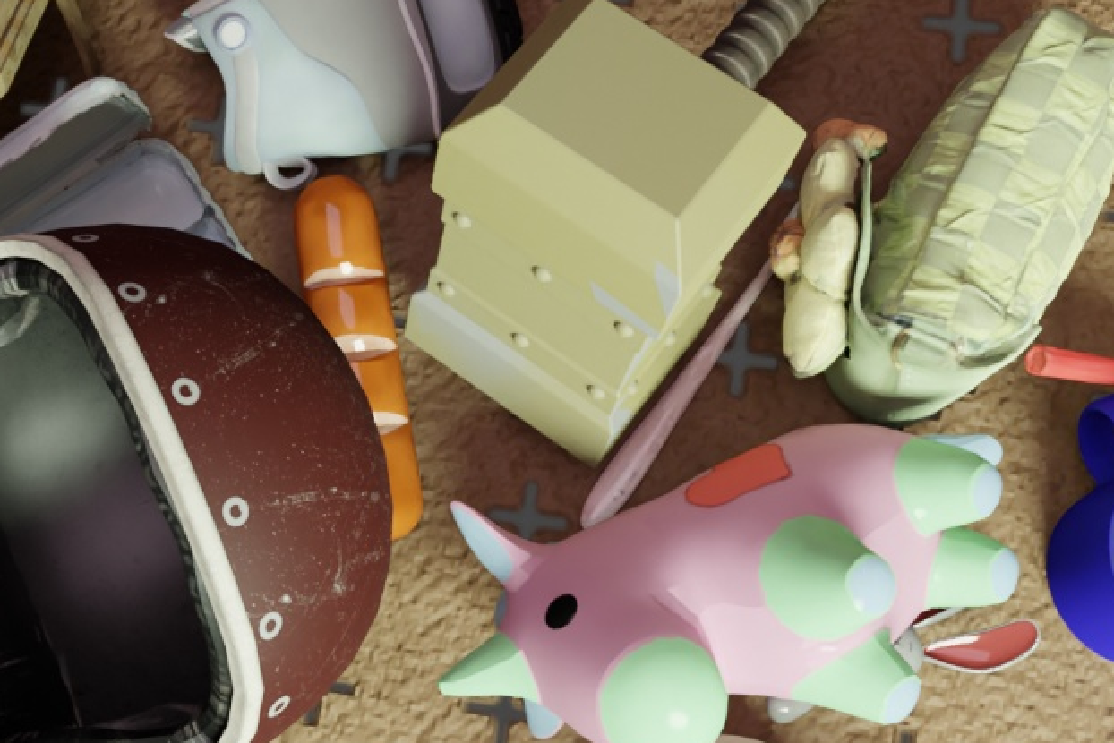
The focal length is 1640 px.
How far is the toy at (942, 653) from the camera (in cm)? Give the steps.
Edges: (766, 702), (1038, 634)
Real span ~ 11.6 cm
Apparent span = sqrt((1038 - 766)**2 + (702 - 634)**2) = 280 px
Distance from the camera = focal length * real span / apparent span = 1640 * 11.6 / 280 = 67.9 cm
